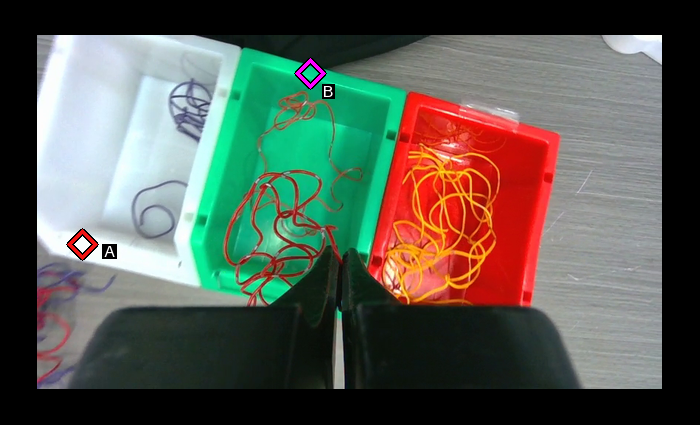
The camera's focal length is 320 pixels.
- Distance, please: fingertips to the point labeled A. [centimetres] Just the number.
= 22.1
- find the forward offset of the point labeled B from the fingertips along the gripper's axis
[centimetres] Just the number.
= 13.8
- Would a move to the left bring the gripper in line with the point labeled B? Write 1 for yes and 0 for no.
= 1
